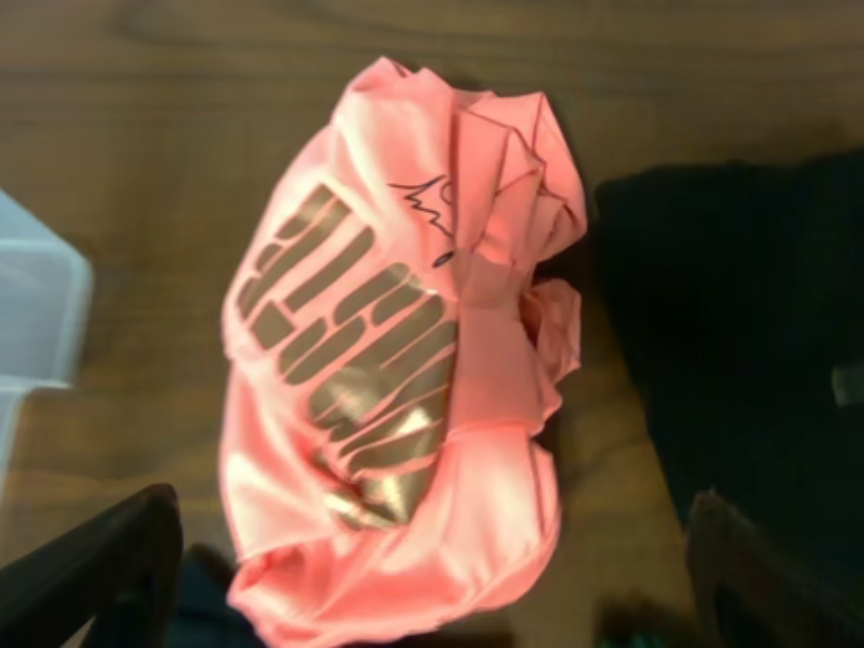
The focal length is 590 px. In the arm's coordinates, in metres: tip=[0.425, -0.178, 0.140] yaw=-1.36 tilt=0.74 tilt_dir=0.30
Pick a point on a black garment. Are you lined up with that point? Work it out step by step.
Black garment: pixel (787, 272)
Going straight down, the gripper lands at: (457, 522)
Error right in the picture ≈ 0.122 m
Error up in the picture ≈ 0.088 m
Picture right, in the arm's axes = (cos(yaw), sin(yaw)) = (cos(-1.36), sin(-1.36)) = (0.209, -0.978)
Picture up, in the arm's axes = (-sin(yaw), cos(yaw)) = (0.978, 0.209)
Move = error right · picture right + error up · picture up = 0.122 · (0.209, -0.978) + 0.088 · (0.978, 0.209) = (0.112, -0.101) m
Goal = tip + move = (0.425, -0.178) + (0.112, -0.101) = (0.537, -0.279) m
Length of the move = √(0.112² + (-0.101)²) = 0.151 m
Lined up (within 0.02 m)? 0.151 ≥ 0.02, so no
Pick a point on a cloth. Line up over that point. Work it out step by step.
Cloth: pixel (404, 341)
Going straight down, the gripper lands at: (457, 522)
Error right in the picture ≈ -0.019 m
Error up in the picture ≈ 0.062 m
Picture right, in the arm's axes = (cos(yaw), sin(yaw)) = (cos(-1.36), sin(-1.36)) = (0.209, -0.978)
Picture up, in the arm's axes = (-sin(yaw), cos(yaw)) = (0.978, 0.209)
Move = error right · picture right + error up · picture up = -0.019 · (0.209, -0.978) + 0.062 · (0.978, 0.209) = (0.057, 0.032) m
Goal = tip + move = (0.425, -0.178) + (0.057, 0.032) = (0.482, -0.146) m
Length of the move = √(0.057² + 0.032²) = 0.065 m
Lined up already (within 0.02 m)? 0.065 ≥ 0.02, so no
